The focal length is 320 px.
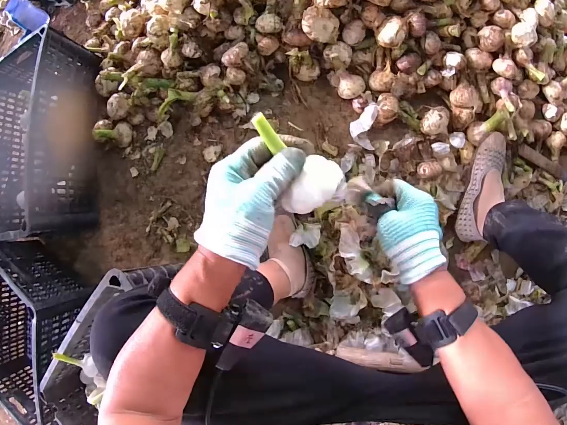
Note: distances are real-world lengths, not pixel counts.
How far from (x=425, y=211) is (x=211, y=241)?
20.2cm

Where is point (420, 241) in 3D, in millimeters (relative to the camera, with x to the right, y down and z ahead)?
(130, 28, 287)

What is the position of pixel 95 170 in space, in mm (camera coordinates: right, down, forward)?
(-440, -95, 646)

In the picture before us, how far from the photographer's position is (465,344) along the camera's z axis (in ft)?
0.809

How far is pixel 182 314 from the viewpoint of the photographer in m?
0.236

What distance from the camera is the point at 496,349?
0.229 metres

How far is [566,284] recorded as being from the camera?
29.6cm

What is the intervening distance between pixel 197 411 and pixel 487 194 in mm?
567

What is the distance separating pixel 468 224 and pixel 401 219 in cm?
31.8

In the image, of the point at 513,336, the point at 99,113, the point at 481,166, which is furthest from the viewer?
the point at 99,113

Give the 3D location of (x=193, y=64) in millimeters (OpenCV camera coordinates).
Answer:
(-183, -283, 558)

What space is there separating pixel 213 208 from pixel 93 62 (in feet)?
2.175

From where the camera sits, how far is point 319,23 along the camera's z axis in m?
0.474

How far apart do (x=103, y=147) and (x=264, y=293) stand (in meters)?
0.530

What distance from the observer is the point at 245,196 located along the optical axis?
0.769 feet

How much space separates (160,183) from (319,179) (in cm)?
48.5

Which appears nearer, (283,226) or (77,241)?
(283,226)

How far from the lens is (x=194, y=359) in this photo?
0.259 metres

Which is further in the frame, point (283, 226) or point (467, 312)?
point (283, 226)

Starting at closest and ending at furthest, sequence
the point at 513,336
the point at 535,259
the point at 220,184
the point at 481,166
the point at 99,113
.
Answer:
the point at 220,184, the point at 513,336, the point at 535,259, the point at 481,166, the point at 99,113

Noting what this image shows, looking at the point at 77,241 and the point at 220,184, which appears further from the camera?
the point at 77,241

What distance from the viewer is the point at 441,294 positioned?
0.871ft

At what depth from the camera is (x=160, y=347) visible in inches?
9.10
